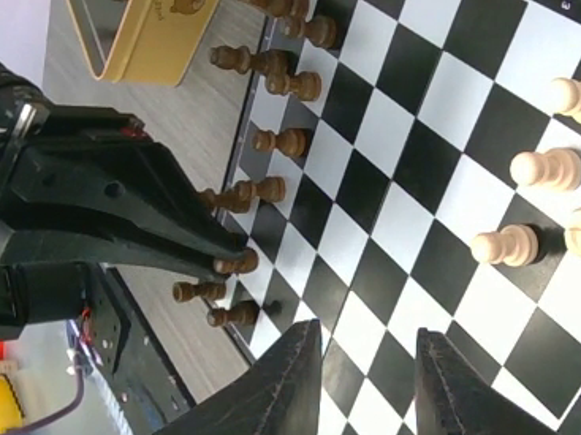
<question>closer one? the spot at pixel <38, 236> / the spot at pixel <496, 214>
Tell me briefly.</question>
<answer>Going with the spot at pixel <496, 214>.</answer>
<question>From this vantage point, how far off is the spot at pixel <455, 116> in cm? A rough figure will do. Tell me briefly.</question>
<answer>It's 29 cm away.</answer>
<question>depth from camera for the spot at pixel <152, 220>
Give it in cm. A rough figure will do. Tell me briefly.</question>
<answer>It's about 36 cm away.</answer>
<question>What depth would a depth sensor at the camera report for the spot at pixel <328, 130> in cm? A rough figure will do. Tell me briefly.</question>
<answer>I'd estimate 36 cm.</answer>
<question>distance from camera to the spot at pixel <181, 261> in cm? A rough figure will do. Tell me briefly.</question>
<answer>Approximately 38 cm.</answer>
